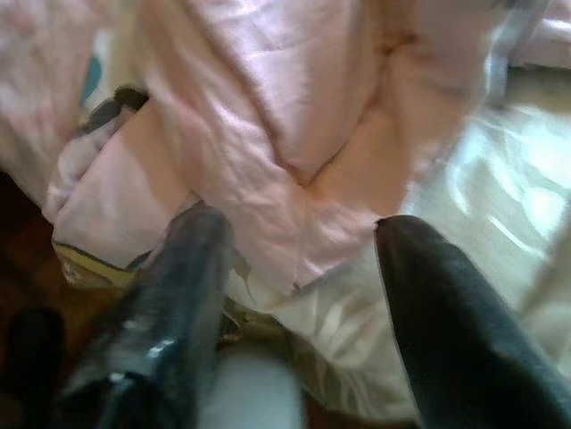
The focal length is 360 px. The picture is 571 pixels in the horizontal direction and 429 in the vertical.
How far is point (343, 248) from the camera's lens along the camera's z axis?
18.5cm

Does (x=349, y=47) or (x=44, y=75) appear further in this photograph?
(x=44, y=75)

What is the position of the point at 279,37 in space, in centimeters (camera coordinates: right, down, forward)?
(-0.1, -7.5, 15.2)

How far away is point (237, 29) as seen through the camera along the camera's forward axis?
146mm

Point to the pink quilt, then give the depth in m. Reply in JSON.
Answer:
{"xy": [268, 117], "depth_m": 0.158}

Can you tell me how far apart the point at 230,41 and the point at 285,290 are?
123 mm

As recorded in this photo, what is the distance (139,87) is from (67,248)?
92 millimetres

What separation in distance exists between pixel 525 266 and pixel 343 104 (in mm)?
146

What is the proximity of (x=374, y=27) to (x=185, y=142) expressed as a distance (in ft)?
0.323

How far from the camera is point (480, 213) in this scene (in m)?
0.214

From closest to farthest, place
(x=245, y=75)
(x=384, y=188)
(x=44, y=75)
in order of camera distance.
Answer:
(x=245, y=75)
(x=384, y=188)
(x=44, y=75)

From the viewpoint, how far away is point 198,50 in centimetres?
14.8

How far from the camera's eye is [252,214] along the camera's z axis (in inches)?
6.74

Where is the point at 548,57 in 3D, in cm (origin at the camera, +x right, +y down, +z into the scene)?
(16.2, -9.5, 21.4)

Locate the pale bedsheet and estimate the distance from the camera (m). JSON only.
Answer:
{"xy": [500, 178], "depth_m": 0.220}

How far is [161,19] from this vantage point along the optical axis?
14.9cm

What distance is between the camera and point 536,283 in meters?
0.206

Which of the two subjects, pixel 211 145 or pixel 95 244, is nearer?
pixel 211 145

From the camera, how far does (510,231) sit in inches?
8.34
